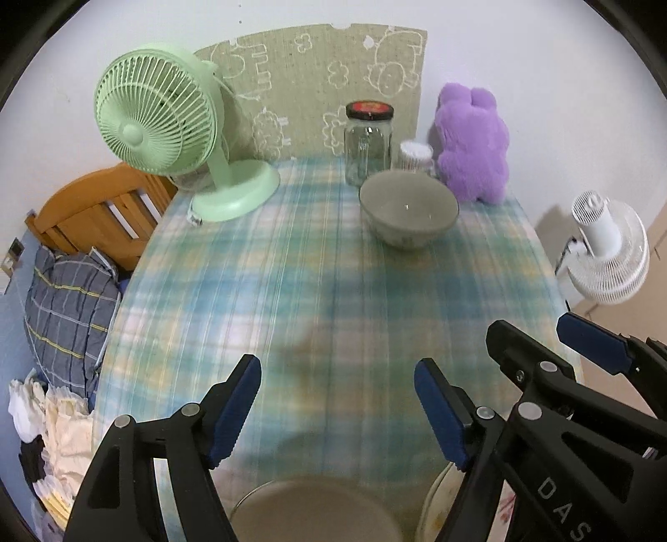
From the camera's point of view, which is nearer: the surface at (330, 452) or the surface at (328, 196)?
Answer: The surface at (330, 452)
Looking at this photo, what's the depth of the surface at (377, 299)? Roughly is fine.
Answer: Approximately 30 cm
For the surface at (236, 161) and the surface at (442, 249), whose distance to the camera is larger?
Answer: The surface at (236, 161)
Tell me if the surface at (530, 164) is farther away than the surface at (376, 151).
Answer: Yes
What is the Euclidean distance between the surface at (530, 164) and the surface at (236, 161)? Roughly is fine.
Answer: Approximately 65 cm
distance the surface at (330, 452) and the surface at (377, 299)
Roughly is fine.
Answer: Approximately 18 cm
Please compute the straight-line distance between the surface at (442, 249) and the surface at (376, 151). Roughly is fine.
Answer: Approximately 17 cm
